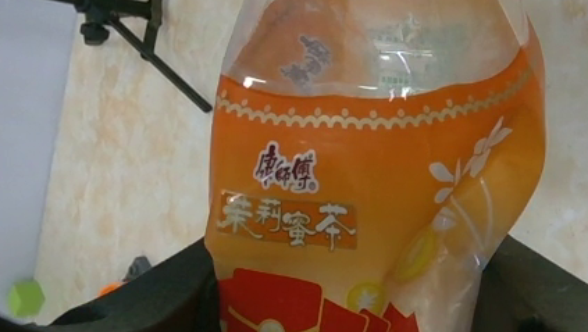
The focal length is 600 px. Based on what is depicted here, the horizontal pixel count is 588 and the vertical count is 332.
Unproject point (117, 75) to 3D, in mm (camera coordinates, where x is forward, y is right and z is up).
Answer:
(576, -163, 85)

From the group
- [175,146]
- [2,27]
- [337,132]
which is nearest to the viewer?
[337,132]

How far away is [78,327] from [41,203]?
0.648 m

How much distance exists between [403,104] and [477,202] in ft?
0.072

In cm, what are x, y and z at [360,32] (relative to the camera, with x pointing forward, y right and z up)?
(9.0, 1.0, 2.0)

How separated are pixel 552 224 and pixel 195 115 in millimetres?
297

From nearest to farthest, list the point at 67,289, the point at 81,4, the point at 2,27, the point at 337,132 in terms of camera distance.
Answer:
the point at 337,132, the point at 81,4, the point at 2,27, the point at 67,289

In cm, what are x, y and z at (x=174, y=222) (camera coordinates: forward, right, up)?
(51.4, -9.7, -4.6)

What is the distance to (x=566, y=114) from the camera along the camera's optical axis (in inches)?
11.45

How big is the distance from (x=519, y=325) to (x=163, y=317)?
0.146 ft

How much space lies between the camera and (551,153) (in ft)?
0.973

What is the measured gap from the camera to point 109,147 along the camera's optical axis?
0.584 m

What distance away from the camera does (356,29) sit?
90mm

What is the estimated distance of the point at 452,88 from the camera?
0.089 meters

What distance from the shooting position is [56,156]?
0.652 meters

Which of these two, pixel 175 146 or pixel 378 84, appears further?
pixel 175 146

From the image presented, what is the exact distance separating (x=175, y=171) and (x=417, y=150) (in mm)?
442

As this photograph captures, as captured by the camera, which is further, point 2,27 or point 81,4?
point 2,27

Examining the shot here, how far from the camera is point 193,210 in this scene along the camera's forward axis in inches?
19.53

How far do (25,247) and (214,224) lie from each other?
64.3 centimetres

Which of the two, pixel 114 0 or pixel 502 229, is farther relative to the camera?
pixel 114 0

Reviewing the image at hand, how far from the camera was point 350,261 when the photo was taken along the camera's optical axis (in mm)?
90

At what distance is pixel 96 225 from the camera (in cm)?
59.9
